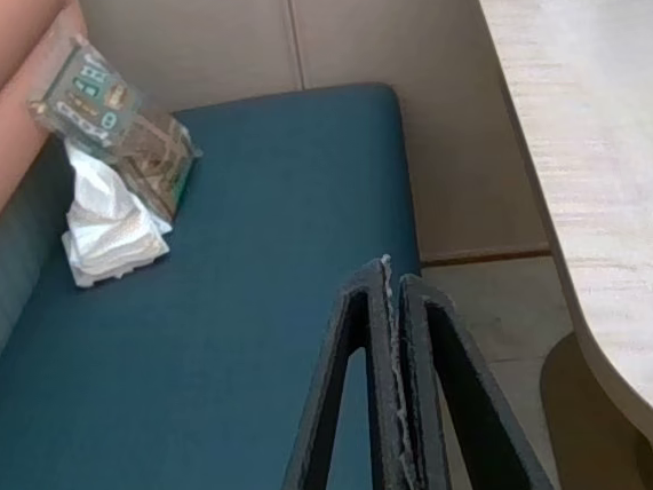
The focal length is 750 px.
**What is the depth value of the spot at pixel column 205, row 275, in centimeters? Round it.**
104 centimeters

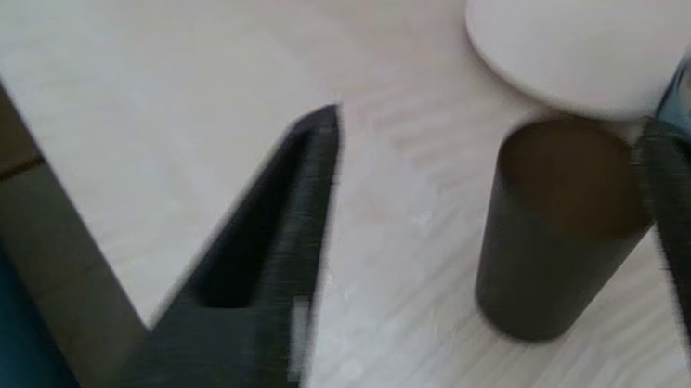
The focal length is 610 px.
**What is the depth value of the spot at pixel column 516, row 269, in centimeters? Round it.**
29 centimeters

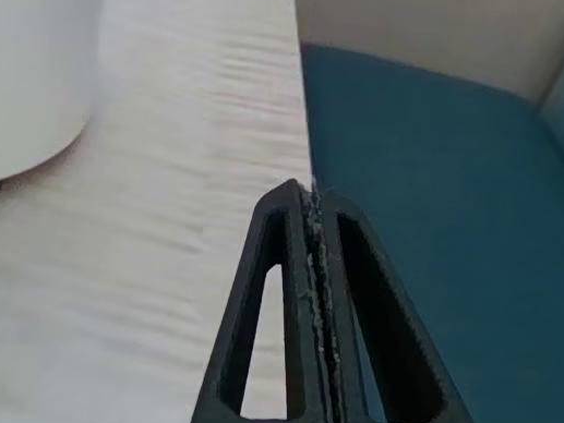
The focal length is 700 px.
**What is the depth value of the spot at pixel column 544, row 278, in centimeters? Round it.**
98 centimeters

